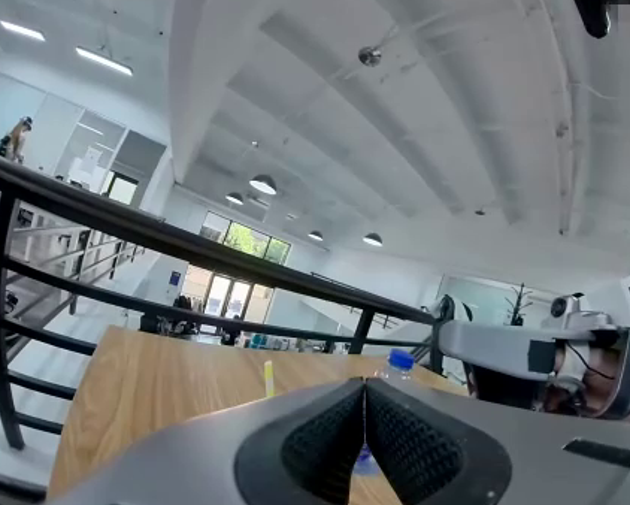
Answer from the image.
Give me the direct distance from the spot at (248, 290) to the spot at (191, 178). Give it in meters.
The vector from the spot at (248, 290) to the spot at (191, 178) has a length of 4.20 metres.
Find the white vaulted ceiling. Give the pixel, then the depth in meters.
(375, 120), 3.60 metres
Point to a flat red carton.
The camera can't see the flat red carton from here.
